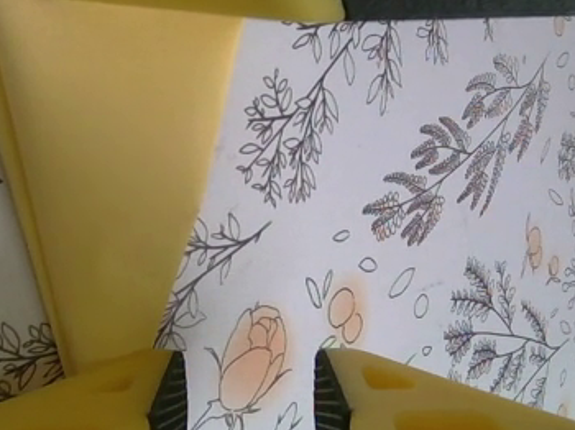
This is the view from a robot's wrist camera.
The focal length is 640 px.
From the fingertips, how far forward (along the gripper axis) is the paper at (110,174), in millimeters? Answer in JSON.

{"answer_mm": 11}

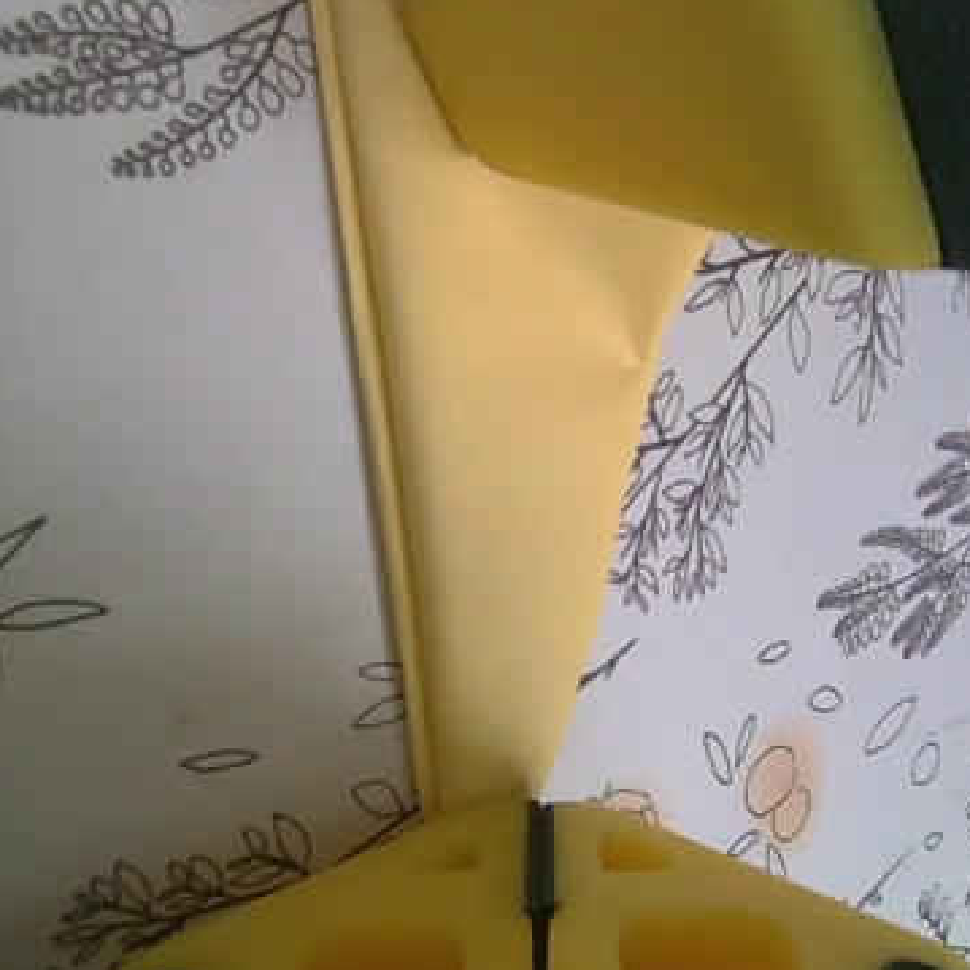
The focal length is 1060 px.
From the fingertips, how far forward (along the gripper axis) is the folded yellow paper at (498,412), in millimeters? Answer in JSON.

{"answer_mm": 13}

